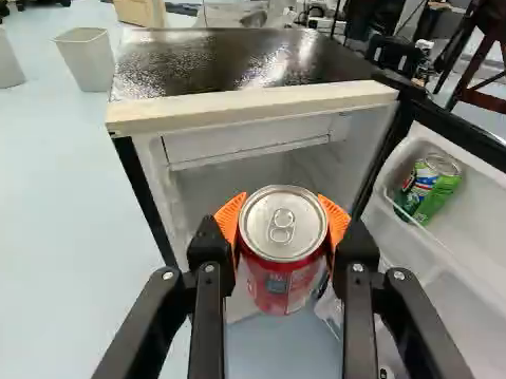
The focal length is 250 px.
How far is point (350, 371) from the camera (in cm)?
8.4
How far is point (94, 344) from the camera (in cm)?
75.0
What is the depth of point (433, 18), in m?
2.50
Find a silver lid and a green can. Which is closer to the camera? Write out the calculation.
Silver lid: at (283, 218), depth ≈ 16.4 cm
Green can: at (434, 179), depth ≈ 36.5 cm
Compare the depths: 16.4 < 36.5
Answer: silver lid
